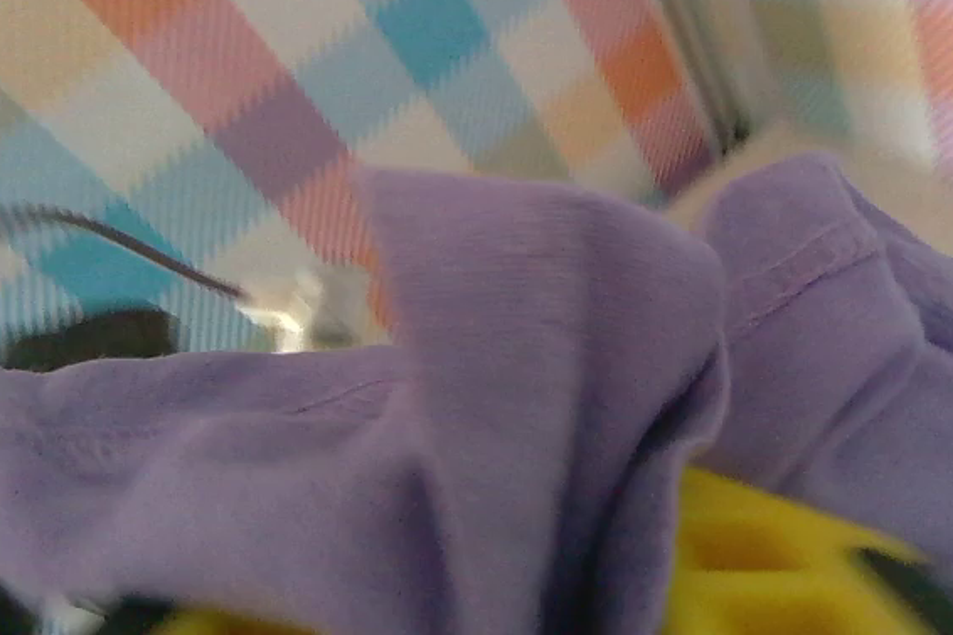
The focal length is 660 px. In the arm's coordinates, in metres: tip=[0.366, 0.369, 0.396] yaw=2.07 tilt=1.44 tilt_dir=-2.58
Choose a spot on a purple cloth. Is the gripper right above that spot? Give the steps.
Purple cloth: pixel (468, 475)
Spot straight below the gripper: (529, 482)
Gap right in the image ≈ 0.004 m
Gap up in the image ≈ -0.015 m
Image right, in the arm's axes = (cos(yaw), sin(yaw)) = (cos(2.07), sin(2.07)) = (-0.479, 0.878)
Image up, in the arm's axes = (-sin(yaw), cos(yaw)) = (-0.878, -0.479)
Move = gap right × image right + gap up × image up = 0.004 × (-0.479, 0.878) + (-0.015) × (-0.878, -0.479) = (0.011, 0.011) m
Goal = tip + move = (0.366, 0.369) + (0.011, 0.011) = (0.377, 0.380) m
Length of the move = √(0.011² + 0.011²) = 0.016 m
Lined up (within 0.02 m)? 0.016 < 0.02, so yes
